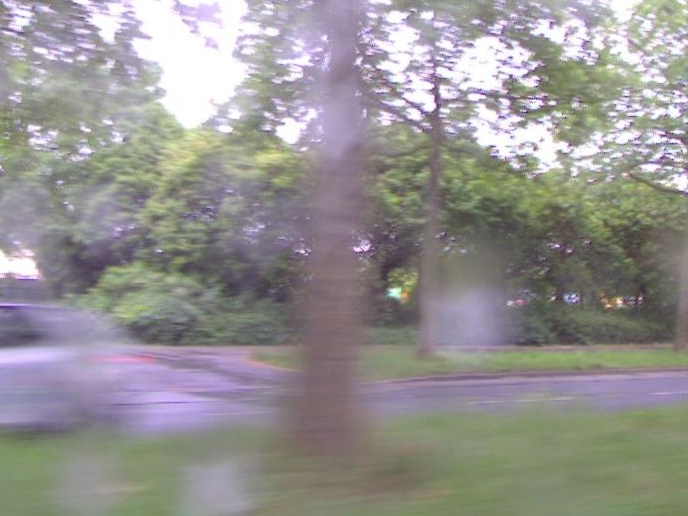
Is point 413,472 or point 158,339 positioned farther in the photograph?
point 158,339

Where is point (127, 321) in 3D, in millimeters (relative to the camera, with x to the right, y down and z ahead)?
(-2411, 678, 10714)

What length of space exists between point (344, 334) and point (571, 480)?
1.60 meters

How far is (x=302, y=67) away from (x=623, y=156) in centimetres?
2739

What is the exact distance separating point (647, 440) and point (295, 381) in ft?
10.2

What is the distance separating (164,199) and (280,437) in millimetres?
26789

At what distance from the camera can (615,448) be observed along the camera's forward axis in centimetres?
726

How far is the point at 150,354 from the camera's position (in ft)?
35.1

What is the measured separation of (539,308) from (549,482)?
35.3 meters

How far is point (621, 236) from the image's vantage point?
45.1 meters

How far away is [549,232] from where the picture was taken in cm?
4673

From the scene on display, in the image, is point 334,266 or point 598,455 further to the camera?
point 598,455

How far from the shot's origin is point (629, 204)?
44.2 metres

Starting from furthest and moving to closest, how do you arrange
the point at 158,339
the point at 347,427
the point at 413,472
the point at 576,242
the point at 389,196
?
the point at 576,242 > the point at 389,196 > the point at 158,339 > the point at 347,427 > the point at 413,472

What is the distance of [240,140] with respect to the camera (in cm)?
2872

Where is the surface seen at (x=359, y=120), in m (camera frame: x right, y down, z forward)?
(0.08, -0.81, 6.28)

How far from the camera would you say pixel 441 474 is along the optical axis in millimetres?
5542

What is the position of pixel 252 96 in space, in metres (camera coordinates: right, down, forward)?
(-2.22, -3.67, 23.53)

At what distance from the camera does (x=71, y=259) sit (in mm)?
35458

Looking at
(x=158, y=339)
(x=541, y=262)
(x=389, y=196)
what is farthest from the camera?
(x=541, y=262)

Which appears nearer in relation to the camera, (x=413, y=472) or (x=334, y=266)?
(x=413, y=472)

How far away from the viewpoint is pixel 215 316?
94.2 ft

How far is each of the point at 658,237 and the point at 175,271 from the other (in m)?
25.3
